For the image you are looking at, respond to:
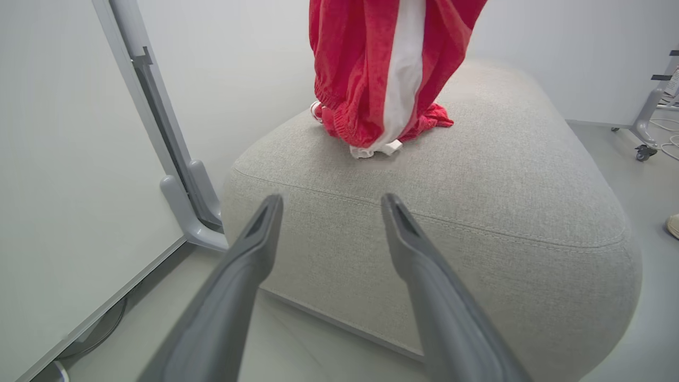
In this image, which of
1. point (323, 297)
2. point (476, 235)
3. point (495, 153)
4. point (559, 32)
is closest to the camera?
point (476, 235)

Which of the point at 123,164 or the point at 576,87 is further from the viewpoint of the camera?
the point at 576,87

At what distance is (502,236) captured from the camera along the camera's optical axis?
253 mm

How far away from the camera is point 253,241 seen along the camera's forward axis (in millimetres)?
82

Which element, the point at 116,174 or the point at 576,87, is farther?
the point at 576,87

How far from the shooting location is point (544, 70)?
1.006 meters

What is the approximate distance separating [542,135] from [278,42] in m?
0.798

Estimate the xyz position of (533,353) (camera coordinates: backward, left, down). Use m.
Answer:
(-0.266, -0.206, 0.181)

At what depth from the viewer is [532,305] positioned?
0.800 ft

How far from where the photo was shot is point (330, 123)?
0.323 metres

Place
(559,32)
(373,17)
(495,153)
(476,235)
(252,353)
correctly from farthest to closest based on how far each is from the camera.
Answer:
(559,32)
(252,353)
(495,153)
(476,235)
(373,17)

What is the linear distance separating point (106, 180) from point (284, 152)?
36.2cm

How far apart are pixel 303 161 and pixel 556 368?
1.260 ft

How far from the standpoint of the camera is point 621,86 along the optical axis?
0.934 meters

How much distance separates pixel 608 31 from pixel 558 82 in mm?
213

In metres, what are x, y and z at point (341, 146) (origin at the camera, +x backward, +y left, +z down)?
(-0.377, -0.002, -0.053)

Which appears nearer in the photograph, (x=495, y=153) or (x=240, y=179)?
(x=495, y=153)

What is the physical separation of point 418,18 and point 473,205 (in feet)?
0.616

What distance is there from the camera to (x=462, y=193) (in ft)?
0.934

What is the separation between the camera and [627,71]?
2.960ft

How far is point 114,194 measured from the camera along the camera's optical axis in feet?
1.597

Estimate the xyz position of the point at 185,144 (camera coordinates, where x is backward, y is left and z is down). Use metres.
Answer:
(-0.612, 0.366, -0.091)

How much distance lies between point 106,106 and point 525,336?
70.5cm
